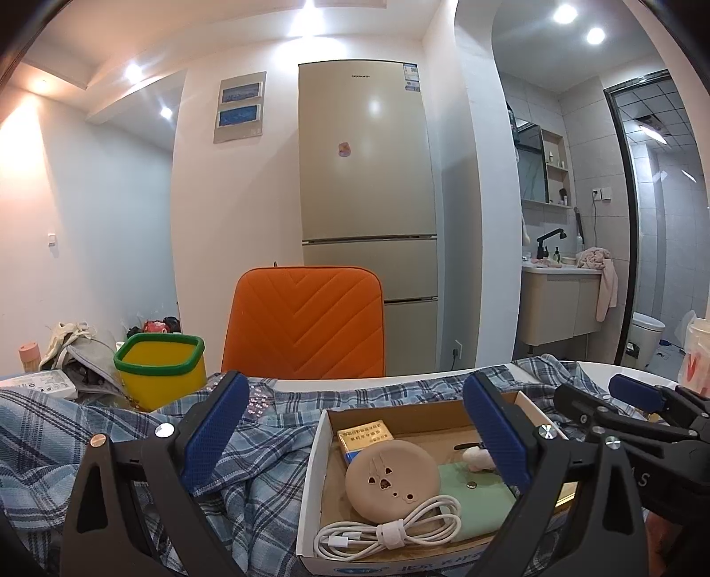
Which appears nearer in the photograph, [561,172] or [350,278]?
[350,278]

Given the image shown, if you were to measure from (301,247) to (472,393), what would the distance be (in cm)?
148.4

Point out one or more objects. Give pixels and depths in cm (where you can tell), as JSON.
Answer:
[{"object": "small yellow box", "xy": [365, 435], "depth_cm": 26.2}, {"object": "coiled white cable", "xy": [391, 528]}, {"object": "orange chair", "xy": [306, 324], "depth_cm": 52.4}, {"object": "shallow cardboard box", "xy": [311, 480], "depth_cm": 18.4}, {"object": "blue plaid shirt", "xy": [111, 419]}]

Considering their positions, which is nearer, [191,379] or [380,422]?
[380,422]

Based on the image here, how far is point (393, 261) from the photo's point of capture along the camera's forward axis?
1.04m

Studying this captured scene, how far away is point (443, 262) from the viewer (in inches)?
62.88

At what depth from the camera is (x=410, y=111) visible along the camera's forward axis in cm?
92.9

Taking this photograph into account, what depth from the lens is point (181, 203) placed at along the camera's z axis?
4.606 feet

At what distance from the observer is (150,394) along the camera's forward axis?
27.1 cm

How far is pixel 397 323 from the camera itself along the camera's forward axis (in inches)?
42.76

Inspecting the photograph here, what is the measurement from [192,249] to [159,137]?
2.05 meters

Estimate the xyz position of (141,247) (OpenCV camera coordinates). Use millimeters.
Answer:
(-2328, -542, 2288)

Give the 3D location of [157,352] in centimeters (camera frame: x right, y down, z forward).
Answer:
(-31.5, 9.0, 34.9)

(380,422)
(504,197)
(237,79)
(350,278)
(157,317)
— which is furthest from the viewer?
(157,317)

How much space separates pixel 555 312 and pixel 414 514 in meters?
1.51

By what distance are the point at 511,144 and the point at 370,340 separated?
1262 millimetres

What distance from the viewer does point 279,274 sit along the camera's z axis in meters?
0.56

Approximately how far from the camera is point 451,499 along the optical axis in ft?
0.51
